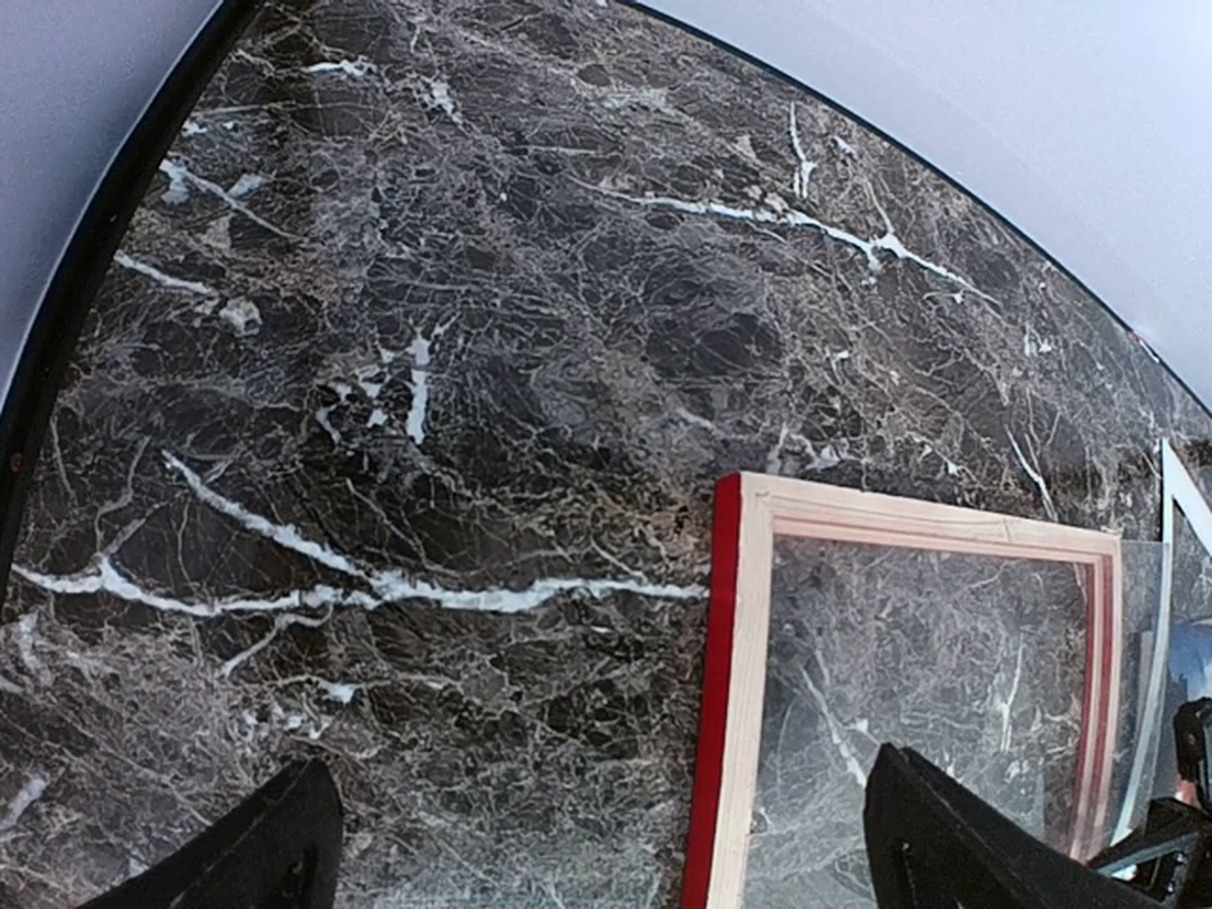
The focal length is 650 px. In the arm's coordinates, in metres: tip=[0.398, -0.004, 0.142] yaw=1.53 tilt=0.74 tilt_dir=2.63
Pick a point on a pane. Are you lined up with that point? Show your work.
Pane: pixel (944, 654)
Spot straight below the gripper: (461, 698)
Gap right in the image ≈ 0.238 m
Gap up in the image ≈ -0.004 m
Image right, in the arm's axes = (cos(yaw), sin(yaw)) = (cos(1.53), sin(1.53)) = (0.041, 0.999)
Image up, in the arm's axes = (-sin(yaw), cos(yaw)) = (-0.999, 0.041)
Move = gap right × image right + gap up × image up = 0.238 × (0.041, 0.999) + (-0.004) × (-0.999, 0.041) = (0.014, 0.238) m
New position = tip + move = (0.398, -0.004) + (0.014, 0.238) = (0.412, 0.234) m
Length of the move = √(0.014² + 0.238²) = 0.238 m
Lined up (within 0.02 m)? 0.238 ≥ 0.02, so no
